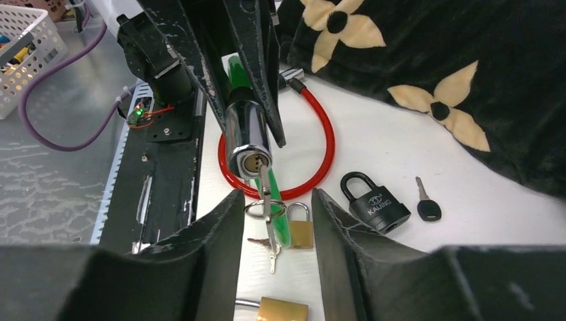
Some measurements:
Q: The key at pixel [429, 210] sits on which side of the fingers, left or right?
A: Right.
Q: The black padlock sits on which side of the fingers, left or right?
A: Right.
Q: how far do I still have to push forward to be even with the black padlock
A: 86 mm.
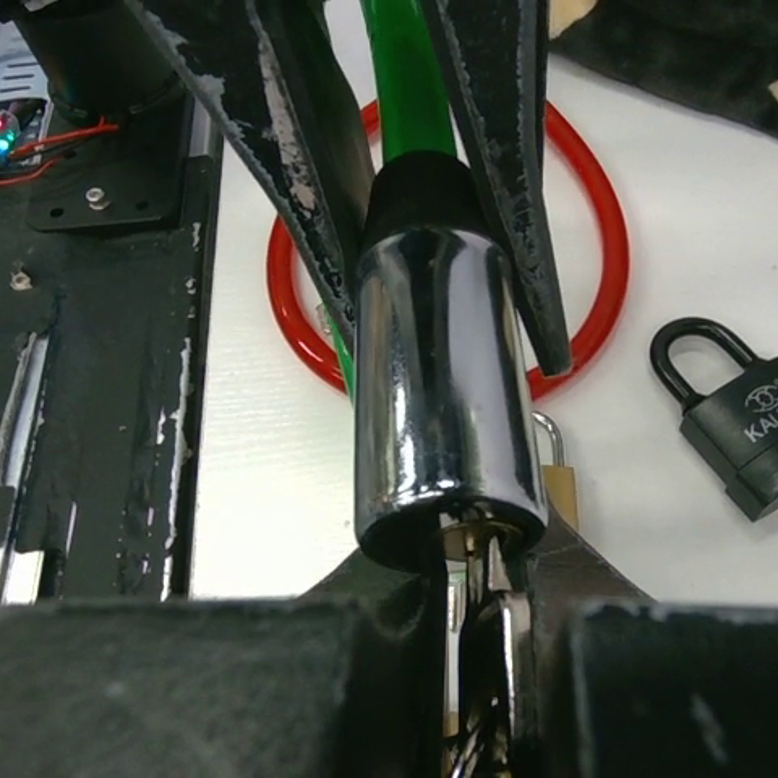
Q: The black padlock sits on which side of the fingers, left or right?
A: Right.
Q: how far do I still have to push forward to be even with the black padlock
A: 72 mm.
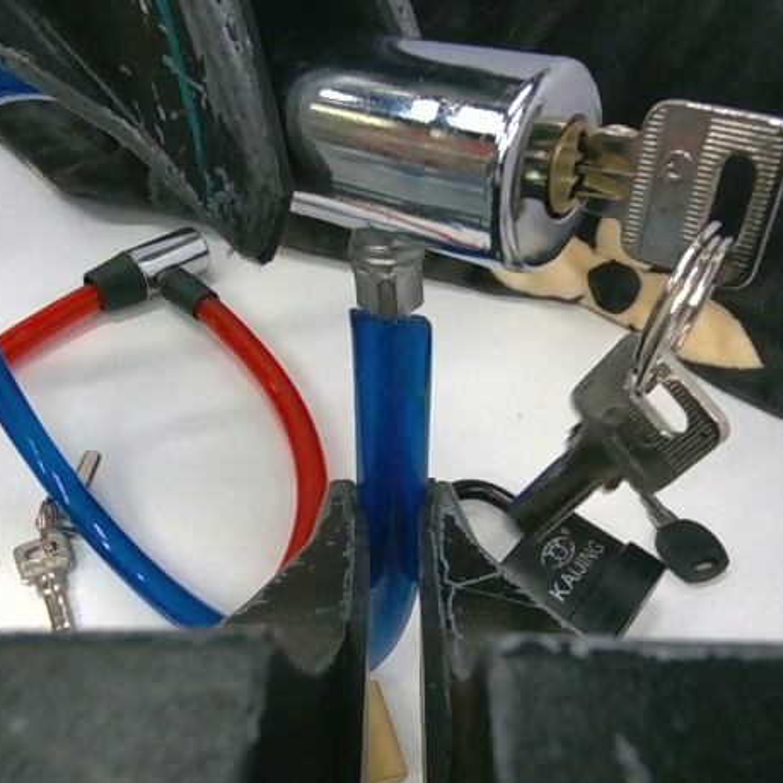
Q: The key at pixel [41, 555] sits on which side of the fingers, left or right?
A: Left.
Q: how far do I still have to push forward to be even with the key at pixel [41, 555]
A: 45 mm.
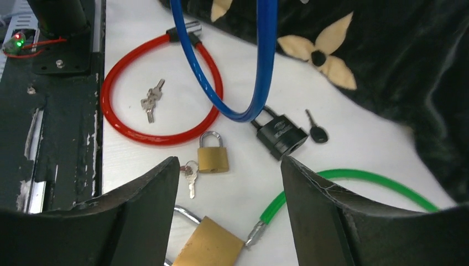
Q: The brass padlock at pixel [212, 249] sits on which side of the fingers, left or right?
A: Left.
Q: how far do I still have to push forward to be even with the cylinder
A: 257 mm.
